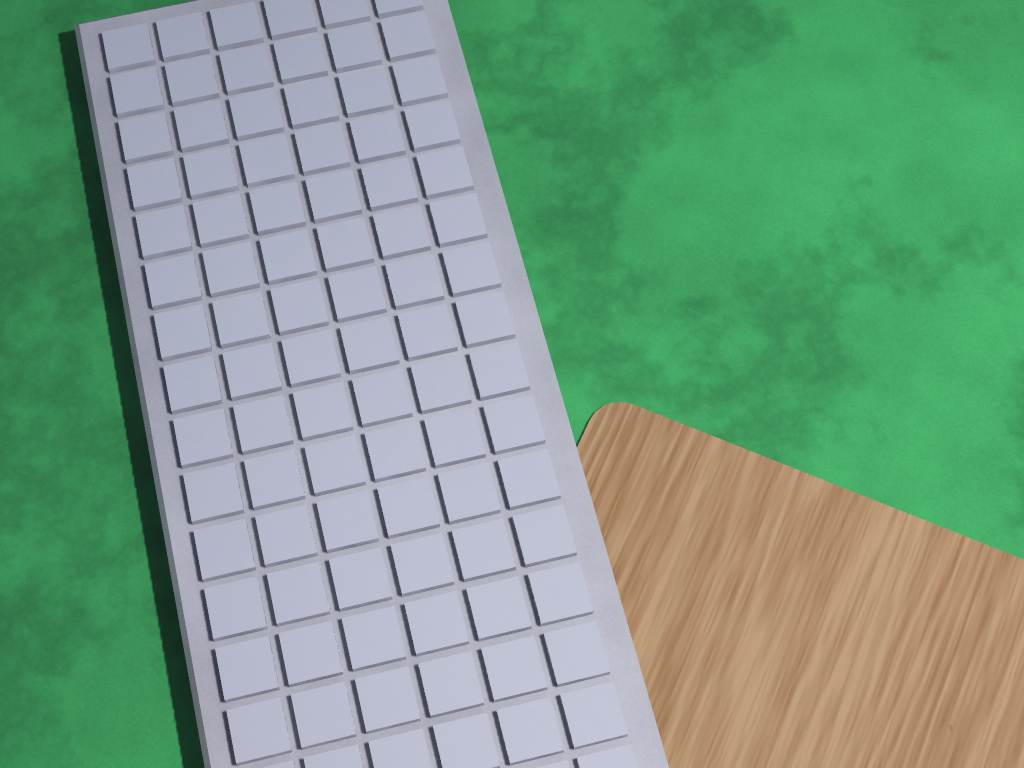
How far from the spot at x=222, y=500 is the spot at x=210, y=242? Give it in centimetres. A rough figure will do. About 9 centimeters
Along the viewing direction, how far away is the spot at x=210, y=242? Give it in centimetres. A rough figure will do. About 58 centimeters
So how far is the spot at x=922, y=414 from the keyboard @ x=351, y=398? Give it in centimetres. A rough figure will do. About 18 centimeters
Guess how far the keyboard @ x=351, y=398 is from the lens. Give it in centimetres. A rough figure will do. About 55 centimeters
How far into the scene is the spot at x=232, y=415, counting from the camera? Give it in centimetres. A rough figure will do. About 55 centimeters
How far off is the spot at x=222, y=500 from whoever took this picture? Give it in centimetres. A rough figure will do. About 54 centimeters
